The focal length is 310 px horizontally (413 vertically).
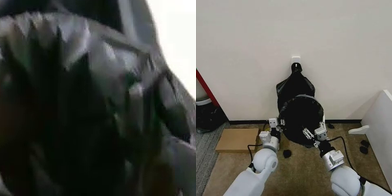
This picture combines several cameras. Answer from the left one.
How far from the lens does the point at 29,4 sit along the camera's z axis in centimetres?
35.3

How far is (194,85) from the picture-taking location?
1.215 ft

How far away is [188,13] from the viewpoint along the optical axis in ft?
1.19

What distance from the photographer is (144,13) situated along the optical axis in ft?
1.07
